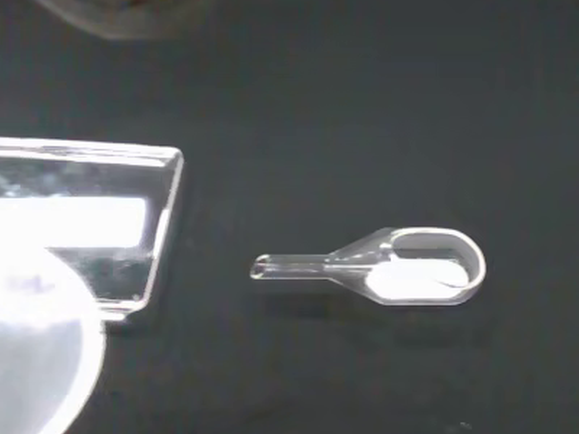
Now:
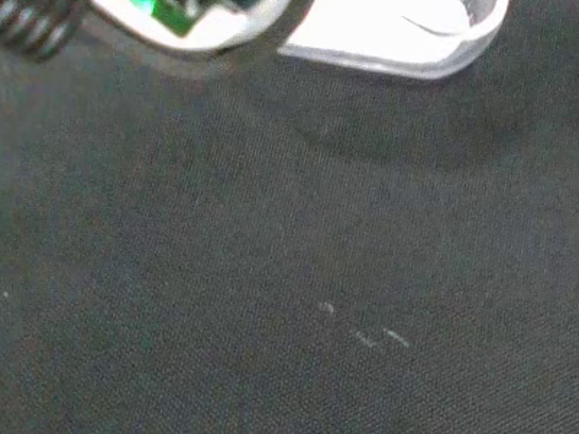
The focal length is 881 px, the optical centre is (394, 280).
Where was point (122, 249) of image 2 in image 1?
[338, 403]
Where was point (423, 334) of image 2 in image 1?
[484, 418]
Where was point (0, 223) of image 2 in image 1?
[280, 401]
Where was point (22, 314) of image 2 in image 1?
out of view
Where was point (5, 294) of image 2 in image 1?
[292, 432]
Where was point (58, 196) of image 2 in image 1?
[303, 384]
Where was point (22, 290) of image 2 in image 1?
[299, 429]
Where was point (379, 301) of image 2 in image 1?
[461, 407]
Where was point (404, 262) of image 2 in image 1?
[468, 387]
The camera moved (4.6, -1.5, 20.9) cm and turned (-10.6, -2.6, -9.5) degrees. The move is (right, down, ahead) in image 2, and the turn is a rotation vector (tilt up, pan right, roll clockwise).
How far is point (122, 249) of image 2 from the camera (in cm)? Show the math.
Match in image 1: (338, 403)
Lens distortion: small
Corrected for the turn = (338, 403) rotated by (10.6, 2.6, 9.5) degrees = (372, 232)
Disparity in x = 372 - 122 = 250 px
Pixels from centre = 372 - 394 = -22 px
Depth = (focal length * move right - pixels from centre * move ahead) / disparity = (881 * 4.6 - (-22) * 20.9) / 250 = (4052.6 - (-459.8)) / 250 = 4512.4 / 250 = 18.0 cm
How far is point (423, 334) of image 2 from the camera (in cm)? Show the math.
Match in image 1: (484, 418)
Lens distortion: small
Corrected for the turn = (484, 418) rotated by (10.6, 2.6, 9.5) degrees = (513, 271)
Disparity in x = 513 - 423 = 90 px
Pixels from centre = 513 - 394 = 119 px
Depth = (focal length * move right - pixels from centre * move ahead) / disparity = (881 * 4.6 - 119 * 20.9) / 90 = (4052.6 - 2487.1) / 90 = 1565.5 / 90 = 17.4 cm
